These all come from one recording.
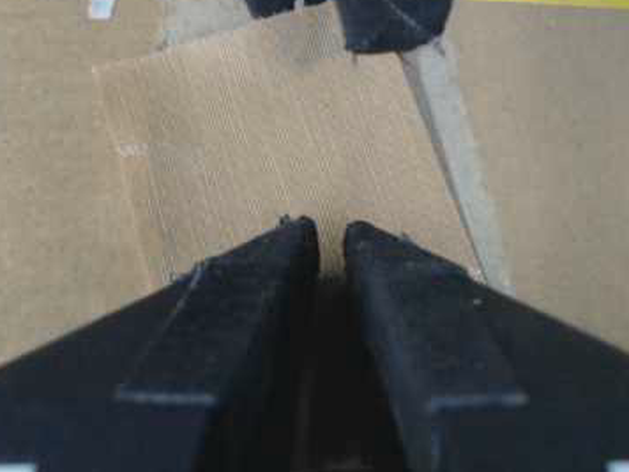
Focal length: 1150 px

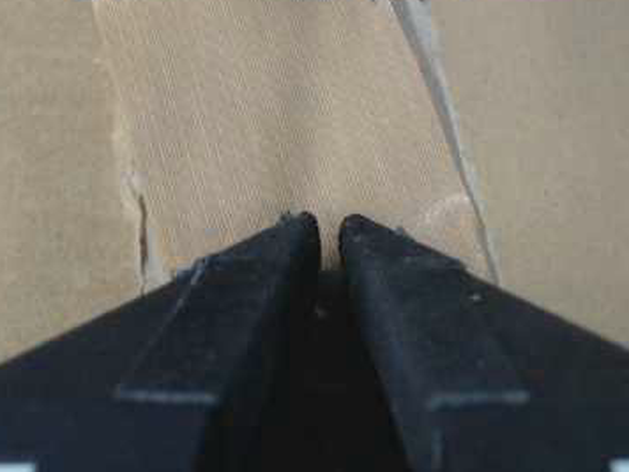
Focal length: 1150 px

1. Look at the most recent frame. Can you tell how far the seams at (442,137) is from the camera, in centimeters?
18.5 cm.
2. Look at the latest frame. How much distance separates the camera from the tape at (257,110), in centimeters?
18.7 cm.
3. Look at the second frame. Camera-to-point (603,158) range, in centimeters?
18.8 cm.
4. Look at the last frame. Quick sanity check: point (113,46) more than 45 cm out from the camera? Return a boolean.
False
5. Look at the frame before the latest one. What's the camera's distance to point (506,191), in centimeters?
18.4 cm.
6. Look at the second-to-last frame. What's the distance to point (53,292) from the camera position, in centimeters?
16.9 cm.
